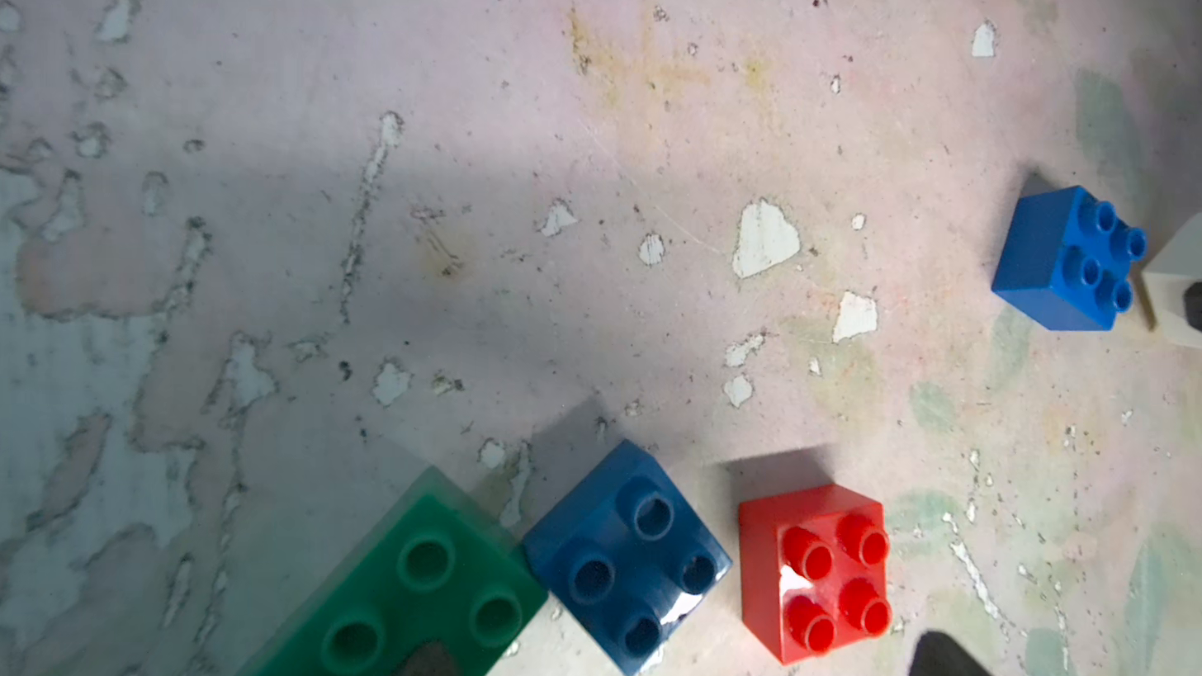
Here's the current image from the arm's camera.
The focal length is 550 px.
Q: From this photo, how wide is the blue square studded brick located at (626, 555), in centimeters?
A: That'd be about 3 centimeters.
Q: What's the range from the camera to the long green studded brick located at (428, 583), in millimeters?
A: It's about 95 millimeters away.
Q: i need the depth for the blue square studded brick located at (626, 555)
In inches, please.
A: It's 4 inches away.
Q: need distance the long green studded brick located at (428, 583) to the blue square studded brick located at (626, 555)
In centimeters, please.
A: My estimate is 4 centimeters.
